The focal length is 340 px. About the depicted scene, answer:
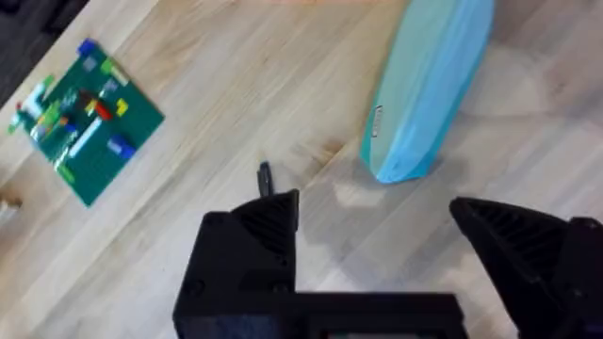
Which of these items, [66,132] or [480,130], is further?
[66,132]

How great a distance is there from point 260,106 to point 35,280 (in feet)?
1.327

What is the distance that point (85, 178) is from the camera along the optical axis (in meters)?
0.472

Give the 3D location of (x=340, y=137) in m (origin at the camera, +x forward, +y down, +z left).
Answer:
(0.402, -0.041, -0.049)

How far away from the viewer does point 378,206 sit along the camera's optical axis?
390 millimetres

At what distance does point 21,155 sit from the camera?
501 mm

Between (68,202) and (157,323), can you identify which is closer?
(157,323)

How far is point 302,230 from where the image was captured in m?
0.407

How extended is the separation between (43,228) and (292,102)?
1.300ft

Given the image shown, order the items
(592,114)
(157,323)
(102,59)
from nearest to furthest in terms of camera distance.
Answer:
(592,114) → (157,323) → (102,59)

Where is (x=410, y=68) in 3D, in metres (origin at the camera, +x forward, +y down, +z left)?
(0.302, -0.092, -0.098)

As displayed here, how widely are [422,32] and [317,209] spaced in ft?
0.703

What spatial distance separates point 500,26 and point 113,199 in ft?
1.689

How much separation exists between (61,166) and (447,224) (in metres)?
0.509

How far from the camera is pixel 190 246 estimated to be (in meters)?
0.436

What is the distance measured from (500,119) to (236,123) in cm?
30.0

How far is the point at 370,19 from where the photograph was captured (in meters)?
0.400

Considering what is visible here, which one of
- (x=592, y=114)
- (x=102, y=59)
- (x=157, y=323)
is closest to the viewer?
(x=592, y=114)

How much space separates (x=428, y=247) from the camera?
377mm

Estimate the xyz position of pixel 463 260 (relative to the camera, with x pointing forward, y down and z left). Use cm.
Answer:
(36.9, 9.4, -17.6)

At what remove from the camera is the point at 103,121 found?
1.536ft

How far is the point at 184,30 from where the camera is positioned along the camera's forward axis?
452mm

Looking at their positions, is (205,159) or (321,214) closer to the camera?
(321,214)
